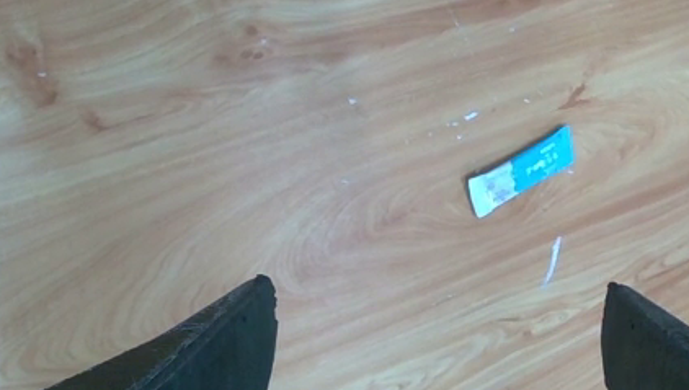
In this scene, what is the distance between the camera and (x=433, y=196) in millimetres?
378

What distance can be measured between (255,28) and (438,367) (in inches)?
8.10

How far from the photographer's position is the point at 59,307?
314 millimetres

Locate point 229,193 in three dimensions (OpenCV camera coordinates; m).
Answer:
(-0.052, -0.001, 0.336)

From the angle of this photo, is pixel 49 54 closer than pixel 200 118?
Yes

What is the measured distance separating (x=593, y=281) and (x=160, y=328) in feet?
0.853

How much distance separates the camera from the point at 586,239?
425 mm

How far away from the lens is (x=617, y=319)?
0.127 meters

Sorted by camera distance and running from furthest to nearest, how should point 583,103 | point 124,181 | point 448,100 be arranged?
1. point 583,103
2. point 448,100
3. point 124,181

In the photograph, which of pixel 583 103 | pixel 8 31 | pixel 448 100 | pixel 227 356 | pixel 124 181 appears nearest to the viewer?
pixel 227 356

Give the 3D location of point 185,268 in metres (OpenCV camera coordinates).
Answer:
(-0.071, 0.034, 0.332)

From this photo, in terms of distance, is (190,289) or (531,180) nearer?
(190,289)

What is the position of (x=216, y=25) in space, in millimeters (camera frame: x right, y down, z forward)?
(-55, -75, 325)

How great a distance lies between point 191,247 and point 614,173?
0.259 meters

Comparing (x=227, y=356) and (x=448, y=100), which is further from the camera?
(x=448, y=100)

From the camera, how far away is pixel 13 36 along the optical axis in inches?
11.67

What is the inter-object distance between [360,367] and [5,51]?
217 mm

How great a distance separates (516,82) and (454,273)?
11.3cm

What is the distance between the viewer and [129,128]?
12.45 inches

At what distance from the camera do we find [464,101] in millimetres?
379

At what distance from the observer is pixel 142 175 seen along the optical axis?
32.1cm

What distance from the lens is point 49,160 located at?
30.6cm
